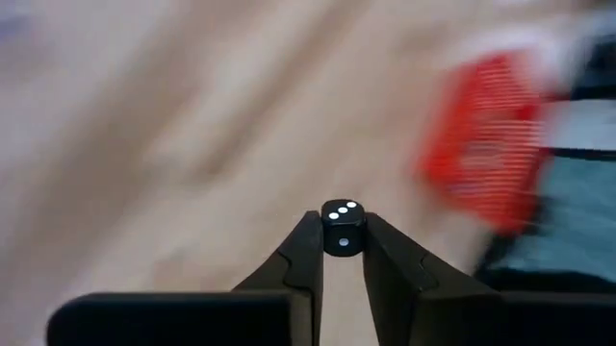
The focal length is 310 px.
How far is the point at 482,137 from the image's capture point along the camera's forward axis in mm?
350

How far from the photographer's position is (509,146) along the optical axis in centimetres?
34.2

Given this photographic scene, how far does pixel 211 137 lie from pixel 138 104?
4.5 cm

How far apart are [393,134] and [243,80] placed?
14.8 centimetres

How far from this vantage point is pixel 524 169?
321 mm

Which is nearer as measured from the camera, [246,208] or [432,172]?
[246,208]

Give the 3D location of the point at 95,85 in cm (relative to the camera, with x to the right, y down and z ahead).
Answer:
(-11.3, -4.8, 16.3)

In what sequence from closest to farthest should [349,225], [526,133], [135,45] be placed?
1. [349,225]
2. [135,45]
3. [526,133]

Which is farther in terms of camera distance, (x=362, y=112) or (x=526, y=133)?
(x=526, y=133)

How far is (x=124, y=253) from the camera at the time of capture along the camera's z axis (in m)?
0.181

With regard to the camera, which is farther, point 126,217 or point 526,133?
point 526,133

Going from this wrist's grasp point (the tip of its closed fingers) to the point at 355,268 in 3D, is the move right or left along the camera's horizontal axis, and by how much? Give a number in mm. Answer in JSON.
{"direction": "right", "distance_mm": 31}

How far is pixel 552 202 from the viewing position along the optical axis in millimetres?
379

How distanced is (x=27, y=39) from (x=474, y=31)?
0.376 m

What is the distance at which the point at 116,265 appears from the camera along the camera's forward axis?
7.05 inches

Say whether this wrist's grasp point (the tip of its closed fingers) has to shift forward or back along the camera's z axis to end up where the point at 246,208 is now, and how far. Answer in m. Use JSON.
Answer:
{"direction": "forward", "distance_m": 0.109}

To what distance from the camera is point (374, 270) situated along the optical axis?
0.274 feet

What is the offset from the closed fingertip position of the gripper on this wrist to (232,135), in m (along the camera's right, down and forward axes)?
(-0.062, -0.046, 0.097)

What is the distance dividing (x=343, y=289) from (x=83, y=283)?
7.61 inches

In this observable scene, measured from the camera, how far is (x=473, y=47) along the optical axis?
33.7 cm

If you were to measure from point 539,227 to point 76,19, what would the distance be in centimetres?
47.8

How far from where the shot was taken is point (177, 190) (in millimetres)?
192

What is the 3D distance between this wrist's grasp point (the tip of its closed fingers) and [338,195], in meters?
0.153

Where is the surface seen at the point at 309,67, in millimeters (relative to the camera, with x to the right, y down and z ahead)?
(0, -80, 232)

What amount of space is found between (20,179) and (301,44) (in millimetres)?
183

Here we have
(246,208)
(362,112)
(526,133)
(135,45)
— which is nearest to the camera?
(135,45)

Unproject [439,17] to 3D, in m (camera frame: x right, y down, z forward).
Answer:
(0.126, -0.154, 0.302)
